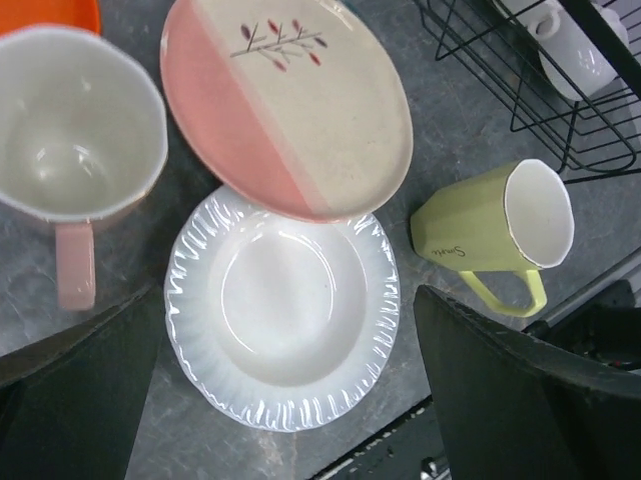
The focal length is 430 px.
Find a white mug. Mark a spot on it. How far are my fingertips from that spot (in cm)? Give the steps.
Where the fingertips would meet: at (288, 295), depth ≈ 14.9 cm
White mug: at (58, 112), depth ≈ 23.1 cm
Ahead = object depth - fingertip depth = 23.1 - 14.9 = 8.2 cm
Right of the fingertips ≈ -12.5 cm
Down from the fingertips ≈ -8.8 cm
Straight-line distance = sqrt(ahead^2 + right^2 + down^2) = sqrt(8.2^2 + (-12.5)^2 + (-8.8)^2) = 17.3 cm
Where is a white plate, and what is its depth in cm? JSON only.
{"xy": [282, 285], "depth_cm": 32.9}
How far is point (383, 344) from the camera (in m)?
0.334
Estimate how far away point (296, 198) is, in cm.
29.9
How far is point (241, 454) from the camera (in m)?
0.308
